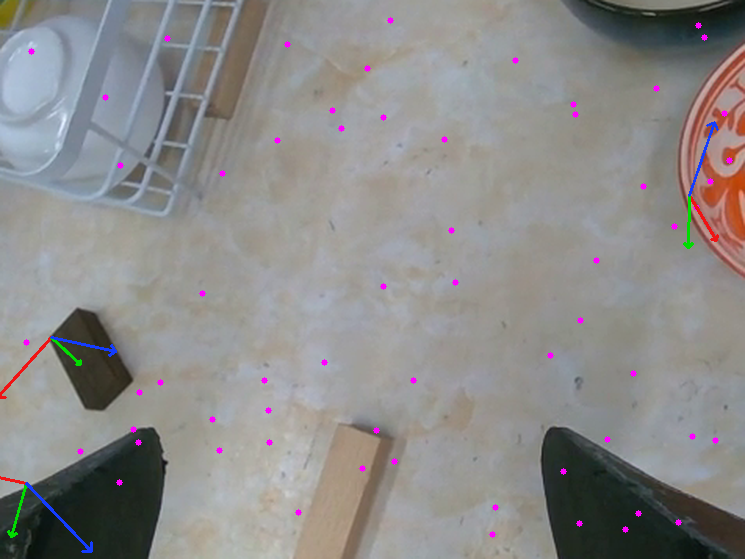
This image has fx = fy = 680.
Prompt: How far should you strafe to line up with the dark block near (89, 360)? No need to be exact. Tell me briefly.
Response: From here, 166 millimetres to the left.

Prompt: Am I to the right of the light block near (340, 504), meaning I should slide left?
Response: yes

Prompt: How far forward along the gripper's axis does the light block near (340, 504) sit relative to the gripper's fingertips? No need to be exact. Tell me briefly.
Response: 73 millimetres.

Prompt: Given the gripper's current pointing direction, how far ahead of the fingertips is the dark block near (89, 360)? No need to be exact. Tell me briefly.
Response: The dark block near (89, 360) is 179 millimetres ahead.

